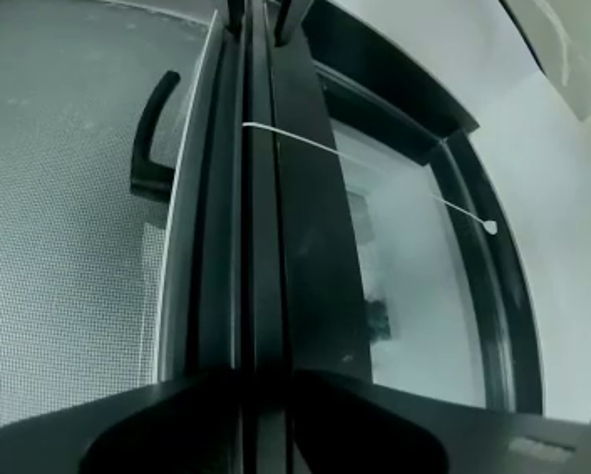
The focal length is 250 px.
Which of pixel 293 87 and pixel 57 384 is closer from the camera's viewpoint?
pixel 57 384

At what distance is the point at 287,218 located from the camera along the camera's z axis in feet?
0.444

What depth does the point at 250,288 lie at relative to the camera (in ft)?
0.358

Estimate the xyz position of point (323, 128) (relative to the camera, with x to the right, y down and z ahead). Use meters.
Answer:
(0.022, -0.079, 0.178)

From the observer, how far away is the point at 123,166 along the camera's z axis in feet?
0.618

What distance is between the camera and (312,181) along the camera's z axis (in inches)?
6.06

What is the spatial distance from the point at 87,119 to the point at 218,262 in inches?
8.50

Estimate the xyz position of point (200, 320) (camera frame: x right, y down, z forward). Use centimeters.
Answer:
(-4.0, 3.6, 9.8)

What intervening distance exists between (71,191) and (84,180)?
0.61 inches

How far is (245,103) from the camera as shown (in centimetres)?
14.8

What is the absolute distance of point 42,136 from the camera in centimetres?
15.6

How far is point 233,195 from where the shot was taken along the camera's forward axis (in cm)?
12.3

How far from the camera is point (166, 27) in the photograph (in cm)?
30.8

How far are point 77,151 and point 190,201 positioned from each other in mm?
162

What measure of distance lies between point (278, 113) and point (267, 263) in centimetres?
10.4

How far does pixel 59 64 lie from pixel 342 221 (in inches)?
14.49

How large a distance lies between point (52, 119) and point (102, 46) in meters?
0.161

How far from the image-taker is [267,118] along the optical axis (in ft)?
0.489

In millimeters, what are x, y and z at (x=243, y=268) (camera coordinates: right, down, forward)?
(-23, 14, 112)

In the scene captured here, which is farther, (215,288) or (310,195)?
(310,195)
